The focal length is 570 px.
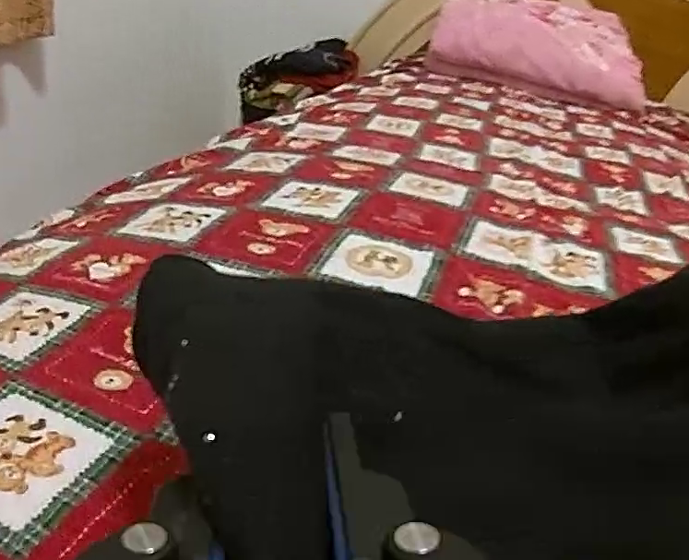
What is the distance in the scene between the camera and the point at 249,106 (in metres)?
1.601

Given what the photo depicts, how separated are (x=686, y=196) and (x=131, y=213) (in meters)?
0.753

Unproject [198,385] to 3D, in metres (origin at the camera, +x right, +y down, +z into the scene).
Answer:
(-0.034, 0.025, 0.128)

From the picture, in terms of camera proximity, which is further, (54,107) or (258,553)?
(54,107)

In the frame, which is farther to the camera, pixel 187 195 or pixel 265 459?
pixel 187 195

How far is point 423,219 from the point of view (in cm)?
53.5

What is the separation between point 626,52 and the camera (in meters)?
1.279

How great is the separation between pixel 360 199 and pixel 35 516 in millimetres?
425

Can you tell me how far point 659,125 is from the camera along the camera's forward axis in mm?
1175

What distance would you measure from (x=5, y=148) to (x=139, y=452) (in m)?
1.191

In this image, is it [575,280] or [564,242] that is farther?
[564,242]

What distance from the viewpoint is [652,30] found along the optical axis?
1.411 meters

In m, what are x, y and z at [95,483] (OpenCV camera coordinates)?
(-0.114, 0.095, 0.232)

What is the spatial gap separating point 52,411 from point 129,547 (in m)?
0.229

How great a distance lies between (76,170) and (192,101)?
21.82 inches

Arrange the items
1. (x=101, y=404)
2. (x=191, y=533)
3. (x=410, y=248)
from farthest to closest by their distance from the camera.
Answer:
(x=410, y=248) > (x=101, y=404) > (x=191, y=533)

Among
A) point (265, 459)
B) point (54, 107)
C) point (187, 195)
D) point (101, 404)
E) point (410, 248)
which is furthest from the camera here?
point (54, 107)

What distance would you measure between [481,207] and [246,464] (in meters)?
0.512

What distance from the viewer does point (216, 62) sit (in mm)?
1858

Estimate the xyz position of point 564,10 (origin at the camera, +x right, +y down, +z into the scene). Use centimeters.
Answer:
(62.8, -73.7, 135.8)

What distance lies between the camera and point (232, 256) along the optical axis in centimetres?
44.1

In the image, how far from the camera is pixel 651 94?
59.11 inches

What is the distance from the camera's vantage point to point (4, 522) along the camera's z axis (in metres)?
0.202
